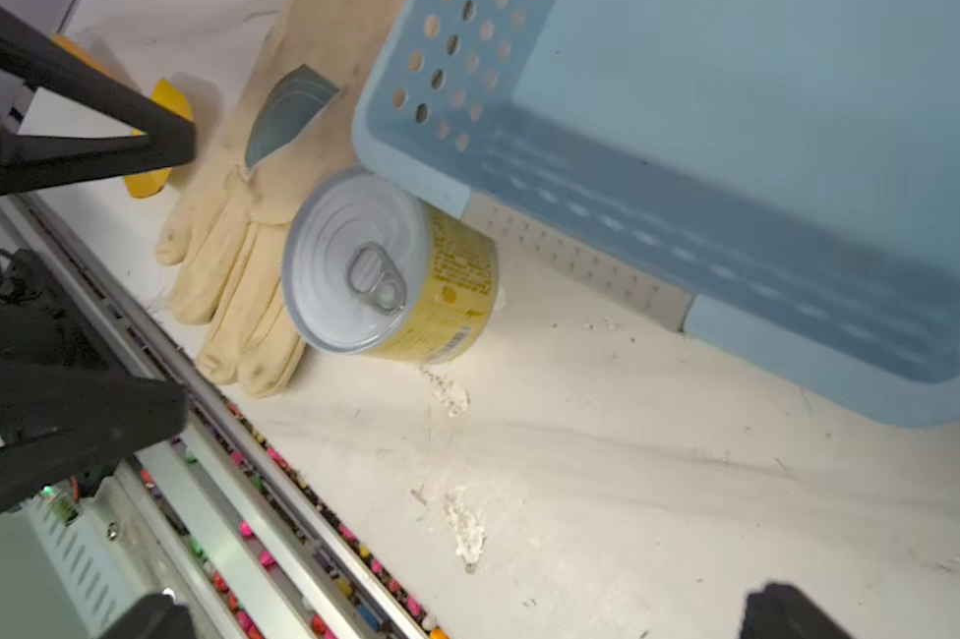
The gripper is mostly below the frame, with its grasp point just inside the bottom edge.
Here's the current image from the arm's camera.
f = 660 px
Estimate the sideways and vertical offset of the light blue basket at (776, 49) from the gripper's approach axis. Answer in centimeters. 12.4 centimetres to the right, 3.5 centimetres up
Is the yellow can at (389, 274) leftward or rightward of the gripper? left
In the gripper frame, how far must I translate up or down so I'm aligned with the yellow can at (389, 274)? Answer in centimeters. 3.9 centimetres down
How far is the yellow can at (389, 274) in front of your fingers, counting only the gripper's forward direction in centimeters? 16.9 centimetres
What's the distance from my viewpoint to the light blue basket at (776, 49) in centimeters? 26.4 centimetres
